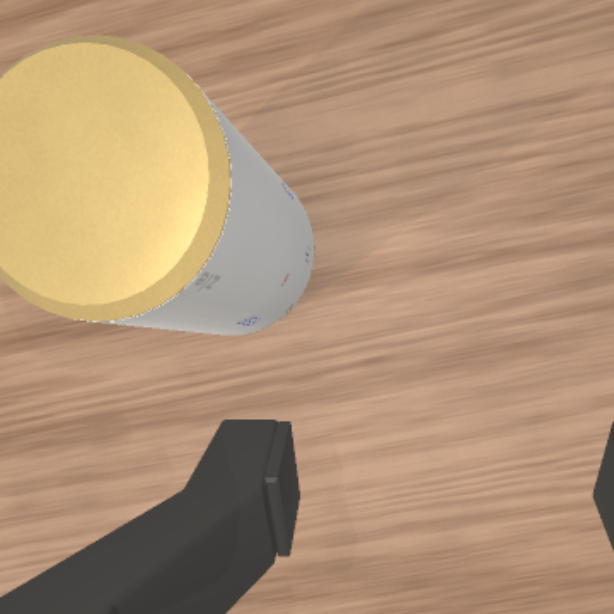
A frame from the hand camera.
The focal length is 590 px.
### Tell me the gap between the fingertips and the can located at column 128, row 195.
around 11.0 cm

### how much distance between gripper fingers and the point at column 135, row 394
around 20.8 cm

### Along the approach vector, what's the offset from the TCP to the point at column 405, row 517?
around 10.3 cm

